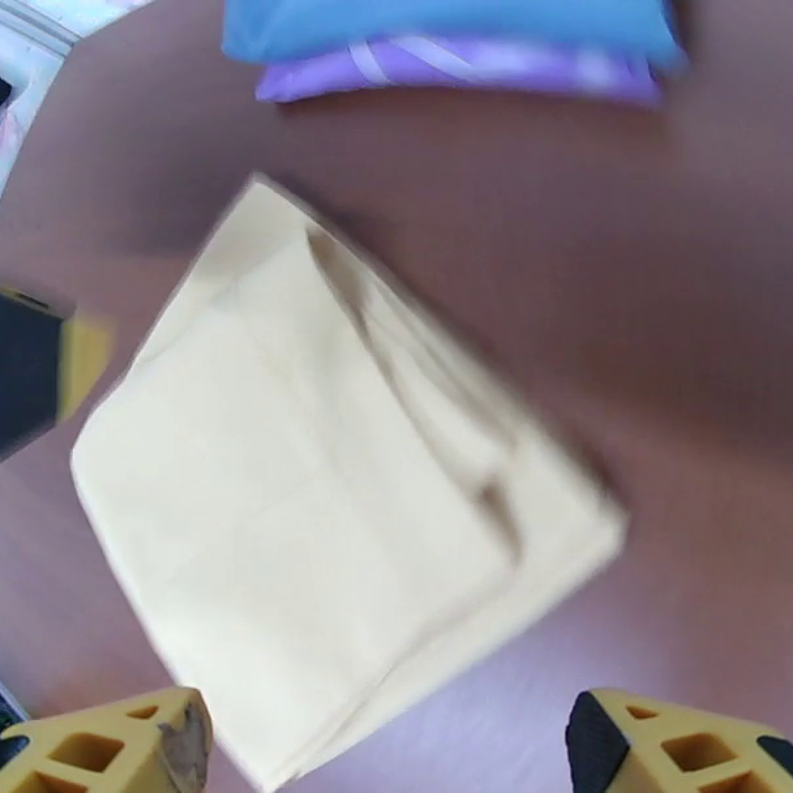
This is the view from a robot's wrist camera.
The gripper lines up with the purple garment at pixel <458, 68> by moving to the right.
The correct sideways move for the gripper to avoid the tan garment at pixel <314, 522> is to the right.
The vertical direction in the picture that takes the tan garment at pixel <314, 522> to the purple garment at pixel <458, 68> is up.
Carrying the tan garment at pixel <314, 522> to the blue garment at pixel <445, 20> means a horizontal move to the right in the frame.
